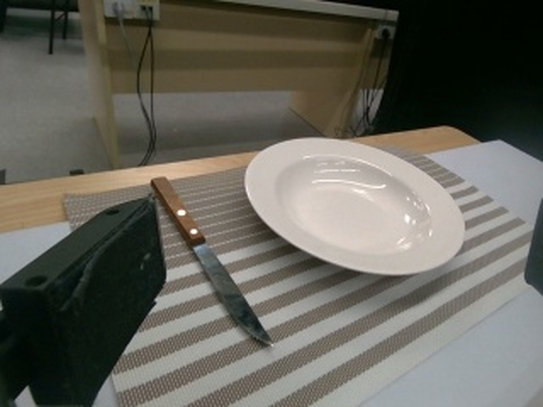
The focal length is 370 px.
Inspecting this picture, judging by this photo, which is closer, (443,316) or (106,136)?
(443,316)

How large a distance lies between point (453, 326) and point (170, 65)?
141.9 cm

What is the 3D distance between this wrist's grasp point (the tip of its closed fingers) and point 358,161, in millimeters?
317

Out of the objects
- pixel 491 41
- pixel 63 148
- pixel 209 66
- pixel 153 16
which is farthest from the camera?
pixel 63 148

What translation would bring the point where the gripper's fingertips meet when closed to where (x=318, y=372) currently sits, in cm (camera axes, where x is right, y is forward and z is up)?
(1.0, 12.1, -10.5)

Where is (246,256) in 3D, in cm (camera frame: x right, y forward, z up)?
(-1.9, 30.7, -4.4)

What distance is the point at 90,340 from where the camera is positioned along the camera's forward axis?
6.6 centimetres

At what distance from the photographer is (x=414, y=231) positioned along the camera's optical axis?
339mm

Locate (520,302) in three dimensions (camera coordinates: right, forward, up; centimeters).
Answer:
(21.9, 30.3, -8.8)

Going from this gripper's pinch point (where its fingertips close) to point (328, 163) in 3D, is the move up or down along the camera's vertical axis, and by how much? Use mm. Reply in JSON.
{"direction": "up", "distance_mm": 47}

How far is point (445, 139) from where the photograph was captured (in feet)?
2.06

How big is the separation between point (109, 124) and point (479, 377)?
149.5cm

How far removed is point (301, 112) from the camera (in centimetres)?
236.9

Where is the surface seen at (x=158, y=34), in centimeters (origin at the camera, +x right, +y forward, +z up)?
(-40.1, 136.0, 60.7)

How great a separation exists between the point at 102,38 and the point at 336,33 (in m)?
1.00

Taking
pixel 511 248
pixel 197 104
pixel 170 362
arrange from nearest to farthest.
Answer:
1. pixel 170 362
2. pixel 511 248
3. pixel 197 104

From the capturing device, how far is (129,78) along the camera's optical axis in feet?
4.56

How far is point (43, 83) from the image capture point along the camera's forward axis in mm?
2263

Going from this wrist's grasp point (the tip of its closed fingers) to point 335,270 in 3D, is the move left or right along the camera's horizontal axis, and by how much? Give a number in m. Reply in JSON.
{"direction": "right", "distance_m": 0.034}

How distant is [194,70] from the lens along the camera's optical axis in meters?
1.49

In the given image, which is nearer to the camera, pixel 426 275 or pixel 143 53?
pixel 426 275

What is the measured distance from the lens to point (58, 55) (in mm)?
2681

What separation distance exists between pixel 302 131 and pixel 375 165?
1831 mm

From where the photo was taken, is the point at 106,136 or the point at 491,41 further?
the point at 106,136

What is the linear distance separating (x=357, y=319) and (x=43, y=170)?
5.476 feet

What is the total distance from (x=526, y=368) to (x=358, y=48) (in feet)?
5.98

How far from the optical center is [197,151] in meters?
1.85
